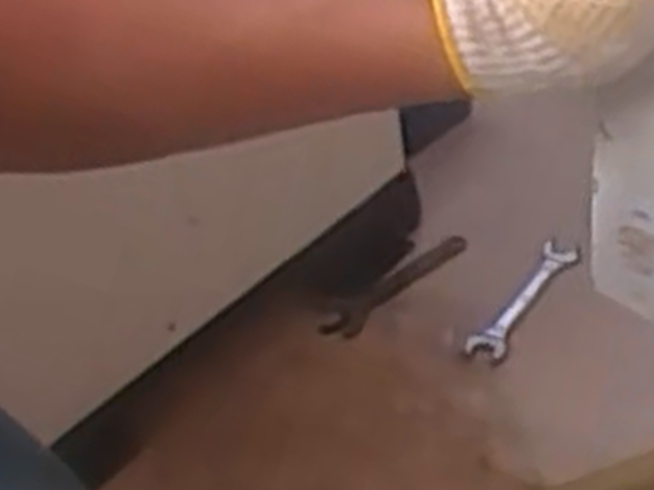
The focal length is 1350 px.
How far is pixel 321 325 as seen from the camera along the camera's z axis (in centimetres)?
191.1

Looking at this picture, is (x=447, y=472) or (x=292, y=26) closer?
(x=292, y=26)

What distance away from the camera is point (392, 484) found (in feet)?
5.724

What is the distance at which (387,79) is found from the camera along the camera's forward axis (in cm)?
53.7

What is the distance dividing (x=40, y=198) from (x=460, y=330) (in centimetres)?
63.2

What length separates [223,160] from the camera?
5.086 feet

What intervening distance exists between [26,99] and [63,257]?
1052 mm

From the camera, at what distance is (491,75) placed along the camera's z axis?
52.7 cm

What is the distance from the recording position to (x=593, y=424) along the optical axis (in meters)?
1.750

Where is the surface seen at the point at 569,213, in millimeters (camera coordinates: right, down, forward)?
(352, -46, 1948)

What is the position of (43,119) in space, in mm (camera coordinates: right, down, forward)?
(-109, -48, 528)

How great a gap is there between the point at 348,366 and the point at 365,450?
5.14 inches

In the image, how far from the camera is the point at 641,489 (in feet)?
5.497

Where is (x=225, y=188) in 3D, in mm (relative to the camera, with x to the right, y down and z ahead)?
(-116, -65, 1559)

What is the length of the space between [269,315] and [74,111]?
1.399m

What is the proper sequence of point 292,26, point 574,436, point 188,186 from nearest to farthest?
point 292,26 < point 188,186 < point 574,436

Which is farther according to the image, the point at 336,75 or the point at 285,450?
the point at 285,450

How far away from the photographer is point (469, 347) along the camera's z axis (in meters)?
1.855

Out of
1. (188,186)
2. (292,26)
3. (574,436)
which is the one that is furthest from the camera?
(574,436)

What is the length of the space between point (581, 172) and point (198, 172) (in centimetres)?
65.1

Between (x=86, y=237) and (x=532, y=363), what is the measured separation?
64.3 cm

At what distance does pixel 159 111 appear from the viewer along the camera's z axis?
53.7cm
